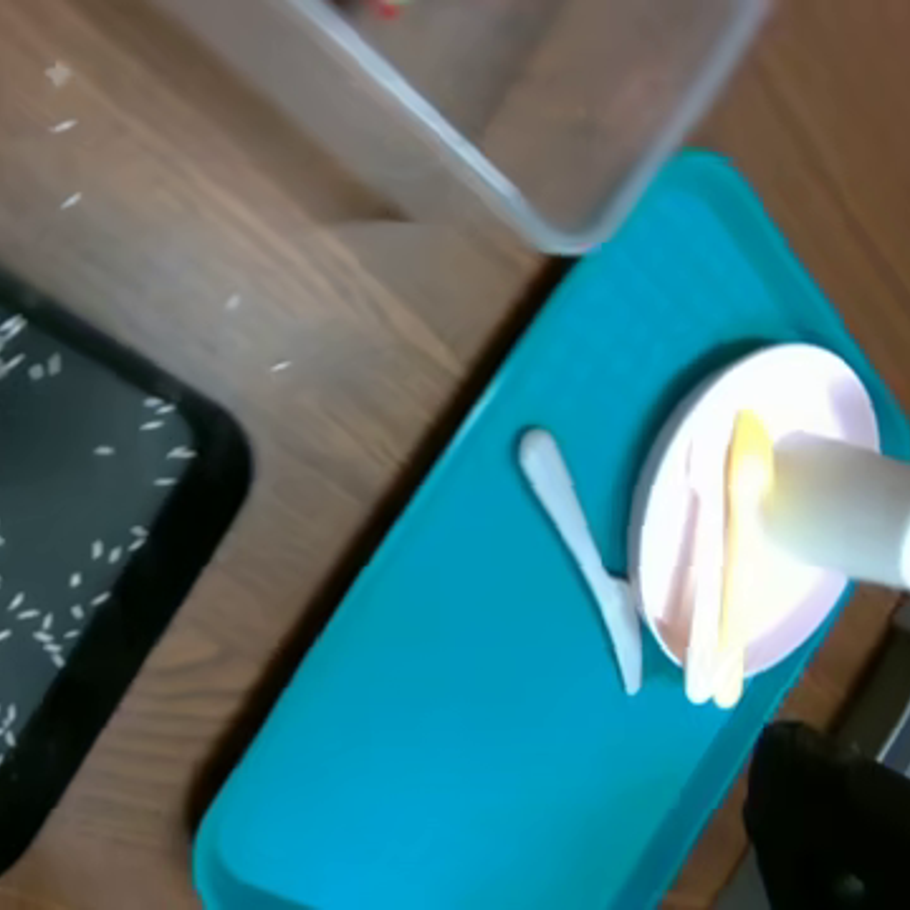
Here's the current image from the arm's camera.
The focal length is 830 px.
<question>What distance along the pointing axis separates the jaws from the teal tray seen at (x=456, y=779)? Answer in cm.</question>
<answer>22.5</answer>
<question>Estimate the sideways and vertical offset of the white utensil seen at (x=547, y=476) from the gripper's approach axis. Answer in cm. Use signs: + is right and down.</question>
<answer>8.5, 10.3</answer>
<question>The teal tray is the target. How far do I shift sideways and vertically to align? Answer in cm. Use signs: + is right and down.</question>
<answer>4.7, 25.2</answer>
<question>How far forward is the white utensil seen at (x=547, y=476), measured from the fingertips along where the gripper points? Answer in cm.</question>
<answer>26.6</answer>
